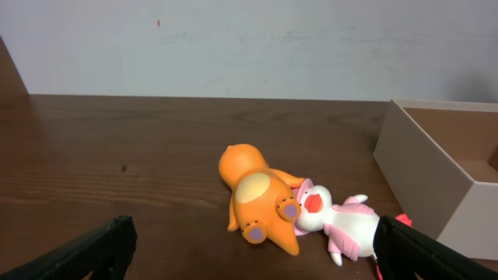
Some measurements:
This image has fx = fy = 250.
the orange toy L-R distance from jaws = 14 mm to the right
fingertips to the orange toy along approach axis = 120 mm
